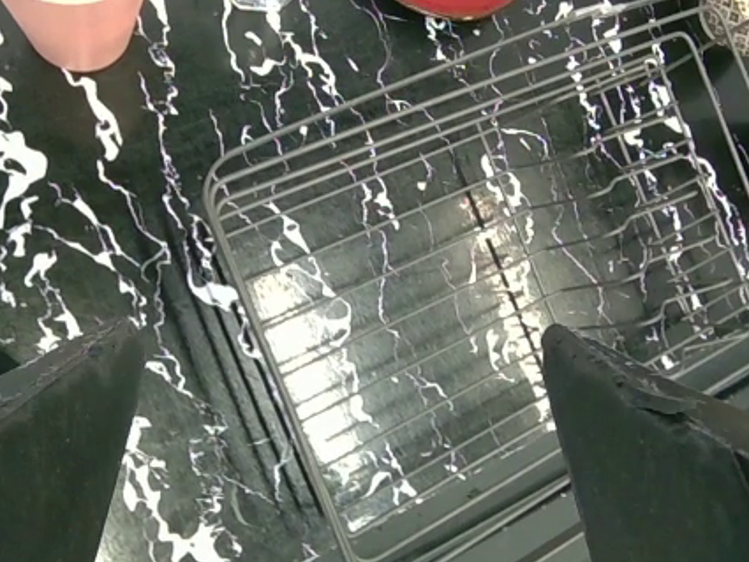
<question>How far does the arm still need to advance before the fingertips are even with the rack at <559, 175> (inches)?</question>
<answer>Around 11.3 in</answer>
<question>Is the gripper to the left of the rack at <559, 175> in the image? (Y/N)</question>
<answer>Y</answer>
